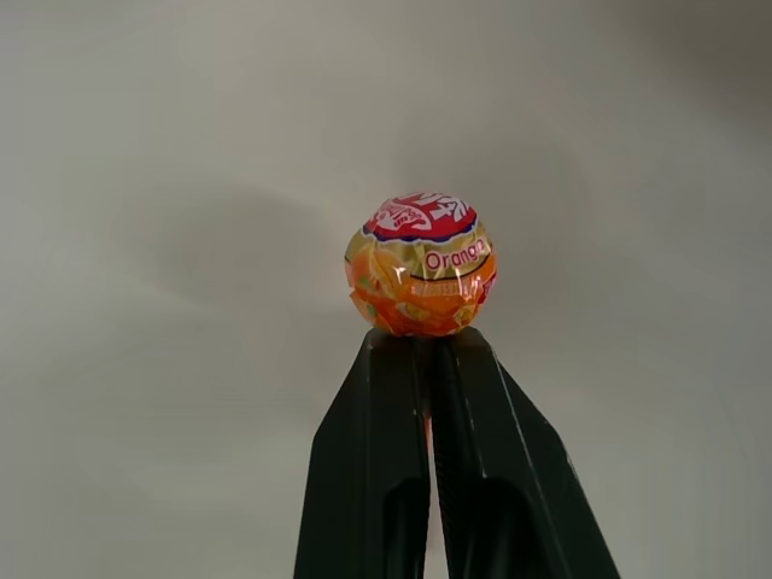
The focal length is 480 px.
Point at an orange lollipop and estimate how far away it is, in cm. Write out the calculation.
Location: (421, 267)
Edge pixels: (345, 264), (496, 264)
Size in the image = 496 - 345 = 151 px
True size: about 2.7 cm
Depth = focal length * true size / size in the image = 480 * 2.7 / 151 = 8.6 cm
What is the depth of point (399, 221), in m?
0.08
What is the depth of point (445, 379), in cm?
7.5
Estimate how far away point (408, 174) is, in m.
0.13
